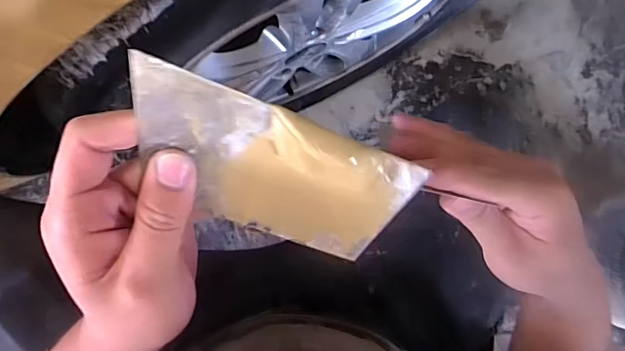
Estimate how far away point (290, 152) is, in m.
0.224
